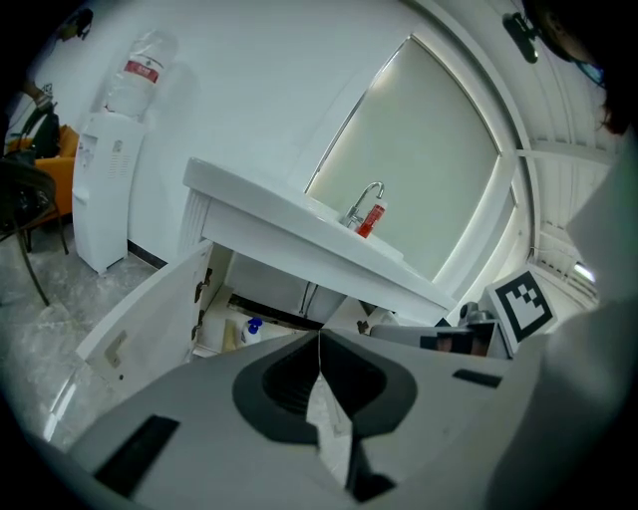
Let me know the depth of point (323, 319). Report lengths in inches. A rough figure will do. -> About 41 in
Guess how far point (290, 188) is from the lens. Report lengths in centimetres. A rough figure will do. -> About 69 cm
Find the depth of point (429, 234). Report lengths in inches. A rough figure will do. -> About 44 in
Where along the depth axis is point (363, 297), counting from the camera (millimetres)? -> About 403 mm
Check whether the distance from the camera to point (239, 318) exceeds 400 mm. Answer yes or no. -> Yes
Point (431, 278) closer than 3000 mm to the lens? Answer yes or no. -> Yes
